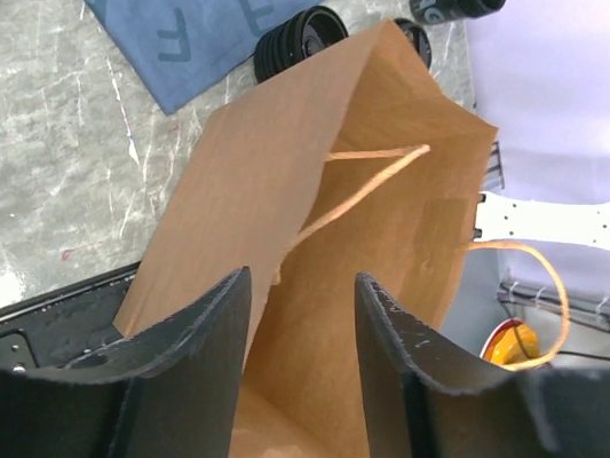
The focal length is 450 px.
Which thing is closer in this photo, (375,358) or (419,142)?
(375,358)

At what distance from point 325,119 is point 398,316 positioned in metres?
0.186

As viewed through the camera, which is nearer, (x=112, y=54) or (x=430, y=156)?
(x=430, y=156)

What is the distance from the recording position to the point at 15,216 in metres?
0.427

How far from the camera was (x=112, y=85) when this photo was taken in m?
0.462

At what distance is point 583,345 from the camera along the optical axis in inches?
32.52

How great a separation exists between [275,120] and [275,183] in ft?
0.228

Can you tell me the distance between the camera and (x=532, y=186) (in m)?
0.805

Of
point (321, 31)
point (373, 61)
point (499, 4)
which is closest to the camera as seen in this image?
point (373, 61)

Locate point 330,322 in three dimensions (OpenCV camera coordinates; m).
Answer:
(0.022, 0.081, 0.388)

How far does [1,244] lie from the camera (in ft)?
1.386

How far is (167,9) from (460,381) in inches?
20.77

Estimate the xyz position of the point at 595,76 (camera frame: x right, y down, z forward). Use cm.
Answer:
(44.3, -23.3, 66.0)

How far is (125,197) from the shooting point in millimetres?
480

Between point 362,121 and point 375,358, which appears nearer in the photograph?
point 375,358

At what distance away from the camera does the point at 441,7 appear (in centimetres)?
64.3

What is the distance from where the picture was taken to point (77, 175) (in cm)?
45.2

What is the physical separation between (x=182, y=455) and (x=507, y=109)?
853mm

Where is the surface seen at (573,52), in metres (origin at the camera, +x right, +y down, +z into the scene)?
(0.417, -0.274, 0.672)

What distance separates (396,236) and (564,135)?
0.535 meters

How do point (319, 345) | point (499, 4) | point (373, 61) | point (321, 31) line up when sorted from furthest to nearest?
point (499, 4)
point (321, 31)
point (319, 345)
point (373, 61)

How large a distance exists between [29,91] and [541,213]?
581mm

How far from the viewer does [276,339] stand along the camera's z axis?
16.85 inches
